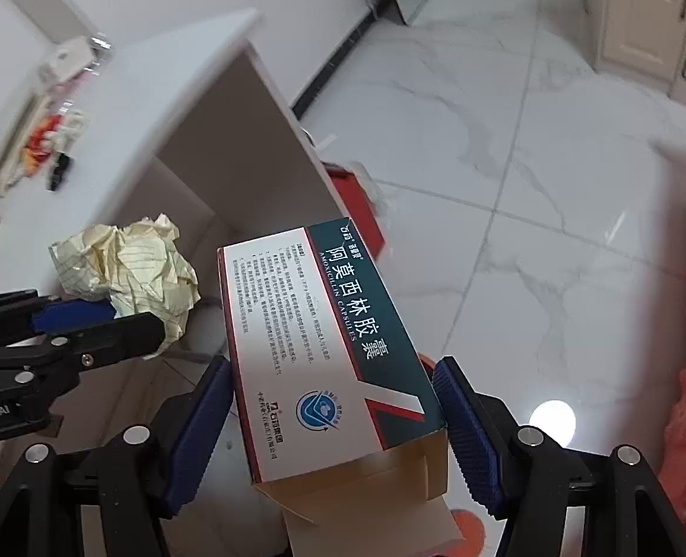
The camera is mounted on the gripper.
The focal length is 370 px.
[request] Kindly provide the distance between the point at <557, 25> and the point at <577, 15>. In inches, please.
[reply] Approximately 8.2 inches.
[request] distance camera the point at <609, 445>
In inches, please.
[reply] About 23.7 inches from the camera.
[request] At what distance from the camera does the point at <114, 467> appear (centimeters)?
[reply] 6.2 centimeters or so.
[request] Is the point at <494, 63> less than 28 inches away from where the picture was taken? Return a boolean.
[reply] False
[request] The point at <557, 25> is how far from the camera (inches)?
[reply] The depth is 45.3 inches.
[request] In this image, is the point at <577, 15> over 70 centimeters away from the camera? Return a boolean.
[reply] True
